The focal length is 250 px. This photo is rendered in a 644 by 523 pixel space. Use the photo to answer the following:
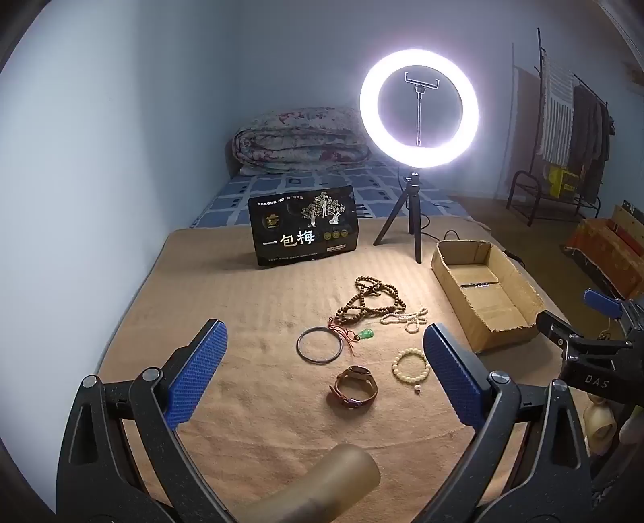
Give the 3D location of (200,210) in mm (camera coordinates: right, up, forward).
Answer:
(-467, 169, 859)

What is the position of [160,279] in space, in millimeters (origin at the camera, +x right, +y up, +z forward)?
(-385, -59, 498)

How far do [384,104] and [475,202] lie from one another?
1.803m

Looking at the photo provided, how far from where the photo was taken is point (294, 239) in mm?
533

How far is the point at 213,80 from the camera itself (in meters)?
0.819

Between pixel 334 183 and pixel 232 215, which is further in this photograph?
pixel 334 183

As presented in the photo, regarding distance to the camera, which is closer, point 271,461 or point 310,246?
point 271,461

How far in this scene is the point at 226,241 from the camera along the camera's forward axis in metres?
0.634

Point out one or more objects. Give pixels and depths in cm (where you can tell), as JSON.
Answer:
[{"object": "black bag", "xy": [304, 225], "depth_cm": 53.7}, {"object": "bangle", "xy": [320, 346]}, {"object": "watch", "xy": [356, 388], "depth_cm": 30.9}, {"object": "bed", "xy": [250, 406], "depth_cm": 28.3}, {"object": "green pendant", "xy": [366, 334], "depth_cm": 38.8}]

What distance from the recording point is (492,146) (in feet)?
5.291

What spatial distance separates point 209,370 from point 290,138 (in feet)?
3.993

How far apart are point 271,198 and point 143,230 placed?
34.5 centimetres

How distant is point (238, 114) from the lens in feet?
4.036

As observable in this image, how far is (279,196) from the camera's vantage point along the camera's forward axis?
0.510 metres

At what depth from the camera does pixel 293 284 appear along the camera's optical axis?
1.634ft

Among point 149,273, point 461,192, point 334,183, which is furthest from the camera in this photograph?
point 461,192

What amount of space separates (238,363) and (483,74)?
7.545ft

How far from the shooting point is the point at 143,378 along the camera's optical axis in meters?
0.061
